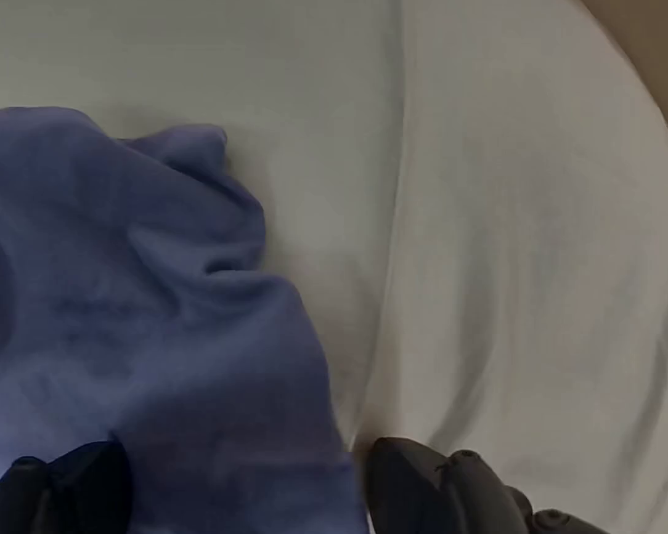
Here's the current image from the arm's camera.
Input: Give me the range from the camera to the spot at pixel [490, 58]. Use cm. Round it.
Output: about 16 cm
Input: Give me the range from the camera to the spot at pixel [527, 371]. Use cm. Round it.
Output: about 10 cm
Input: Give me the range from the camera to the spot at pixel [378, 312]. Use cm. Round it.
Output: about 10 cm
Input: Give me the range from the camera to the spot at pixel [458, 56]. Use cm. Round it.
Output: about 15 cm
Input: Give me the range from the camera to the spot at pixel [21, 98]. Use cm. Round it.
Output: about 11 cm
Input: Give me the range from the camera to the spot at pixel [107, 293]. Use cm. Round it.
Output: about 9 cm
